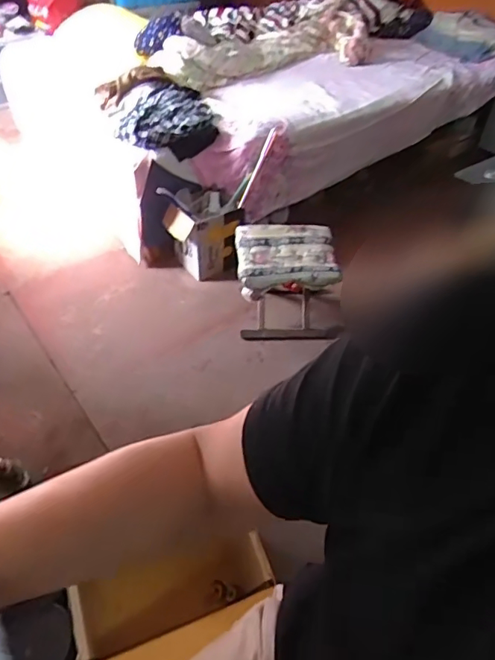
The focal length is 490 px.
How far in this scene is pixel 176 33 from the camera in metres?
2.00

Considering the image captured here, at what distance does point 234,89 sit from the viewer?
211.2cm

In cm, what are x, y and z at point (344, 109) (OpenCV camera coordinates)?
(40.9, -93.6, 209.2)

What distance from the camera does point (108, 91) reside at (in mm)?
1857

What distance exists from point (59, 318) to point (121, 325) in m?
0.22

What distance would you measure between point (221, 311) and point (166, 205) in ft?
1.43

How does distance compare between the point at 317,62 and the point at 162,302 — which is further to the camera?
the point at 317,62

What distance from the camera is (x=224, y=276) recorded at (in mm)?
2051

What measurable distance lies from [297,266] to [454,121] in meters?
1.62

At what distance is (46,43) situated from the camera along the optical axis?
239.1 centimetres

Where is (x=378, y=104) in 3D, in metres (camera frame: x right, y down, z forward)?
(0.592, -1.020, 2.237)

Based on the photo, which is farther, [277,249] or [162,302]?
[162,302]

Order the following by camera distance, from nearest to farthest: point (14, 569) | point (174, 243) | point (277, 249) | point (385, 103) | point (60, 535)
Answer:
1. point (14, 569)
2. point (60, 535)
3. point (277, 249)
4. point (174, 243)
5. point (385, 103)

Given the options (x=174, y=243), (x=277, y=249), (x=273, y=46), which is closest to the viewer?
(x=277, y=249)

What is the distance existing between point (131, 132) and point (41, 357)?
81.4 cm

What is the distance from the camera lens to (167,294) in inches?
76.39

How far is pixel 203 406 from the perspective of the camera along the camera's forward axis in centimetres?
153.2

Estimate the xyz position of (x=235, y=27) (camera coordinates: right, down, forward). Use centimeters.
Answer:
(-6.1, -148.8, 243.4)

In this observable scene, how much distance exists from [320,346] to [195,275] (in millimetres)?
596

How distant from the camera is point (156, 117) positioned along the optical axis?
173.3 centimetres

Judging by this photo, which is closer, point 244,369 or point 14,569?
point 14,569

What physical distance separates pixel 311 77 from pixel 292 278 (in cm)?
133.4

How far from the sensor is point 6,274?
1.93m
